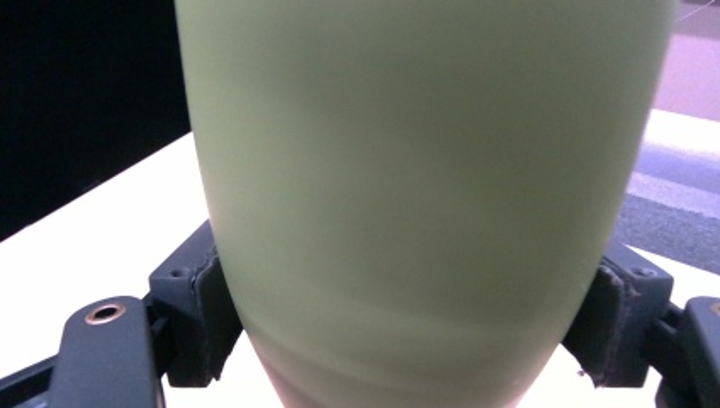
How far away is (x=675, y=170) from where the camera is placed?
1.50 meters

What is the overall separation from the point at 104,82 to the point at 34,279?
2.477ft

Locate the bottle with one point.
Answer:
[425, 170]

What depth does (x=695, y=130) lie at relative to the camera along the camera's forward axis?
1.41 metres

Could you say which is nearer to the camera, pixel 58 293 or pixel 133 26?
pixel 58 293

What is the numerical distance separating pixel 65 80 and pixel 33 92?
0.257 ft

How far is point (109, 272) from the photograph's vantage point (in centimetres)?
38.0

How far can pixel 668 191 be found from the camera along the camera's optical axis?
1434 mm

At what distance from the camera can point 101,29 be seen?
2.949ft

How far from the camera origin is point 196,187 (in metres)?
0.48

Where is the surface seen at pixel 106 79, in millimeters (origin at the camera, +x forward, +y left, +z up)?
(941, 651, 320)

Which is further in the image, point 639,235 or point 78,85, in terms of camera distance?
point 639,235

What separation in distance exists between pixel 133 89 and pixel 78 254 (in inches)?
31.38

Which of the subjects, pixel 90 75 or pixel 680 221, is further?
pixel 680 221

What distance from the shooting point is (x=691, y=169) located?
1.48 metres

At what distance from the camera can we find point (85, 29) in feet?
2.83

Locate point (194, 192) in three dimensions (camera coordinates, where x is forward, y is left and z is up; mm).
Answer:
(472, 211, 14)

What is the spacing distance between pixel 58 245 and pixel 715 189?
1991mm
